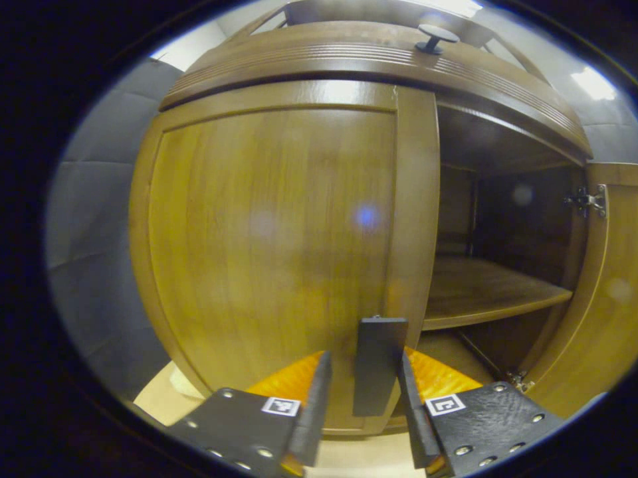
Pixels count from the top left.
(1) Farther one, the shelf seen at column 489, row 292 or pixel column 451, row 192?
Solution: pixel column 451, row 192
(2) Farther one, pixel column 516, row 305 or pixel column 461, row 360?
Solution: pixel column 461, row 360
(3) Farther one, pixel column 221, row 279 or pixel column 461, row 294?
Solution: pixel column 461, row 294
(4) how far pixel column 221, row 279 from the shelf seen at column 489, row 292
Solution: 32.3 cm
